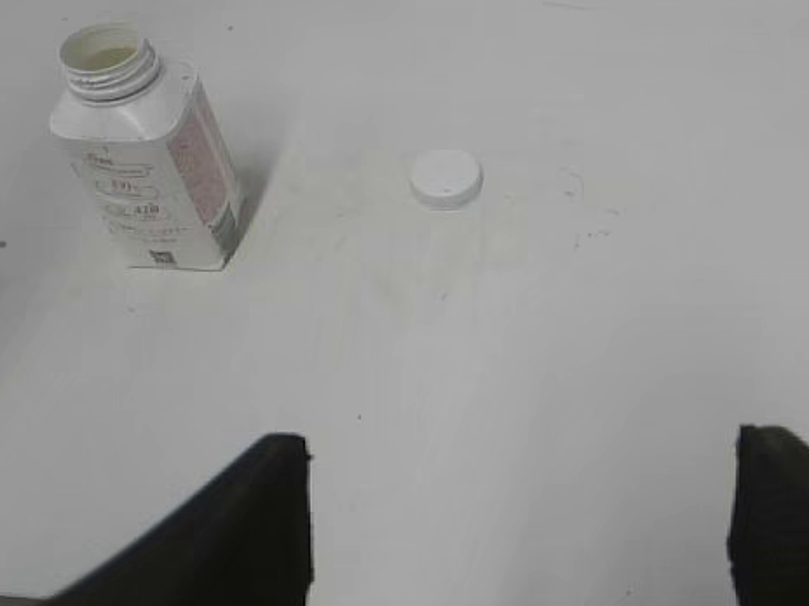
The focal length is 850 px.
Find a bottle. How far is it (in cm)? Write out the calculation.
Pixel: (135, 126)
Endpoints: (94, 26), (188, 268)
Size in pixels = √((188 - 94)² + (268 - 26)²) = 260 px
Real size ≈ 12.4 cm
Depth = focal length · real size / size in pixels = 850 · 12.4 / 260 = 40.5 cm
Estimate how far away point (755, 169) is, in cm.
48.4
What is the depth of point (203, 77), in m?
0.540
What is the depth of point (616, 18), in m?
0.570
